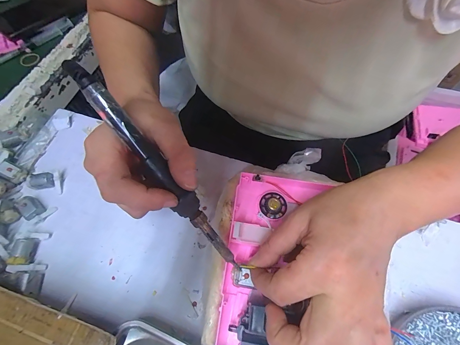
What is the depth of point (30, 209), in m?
0.268
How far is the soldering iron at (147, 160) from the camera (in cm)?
18.1
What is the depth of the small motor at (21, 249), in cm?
25.3
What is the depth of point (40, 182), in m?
0.282
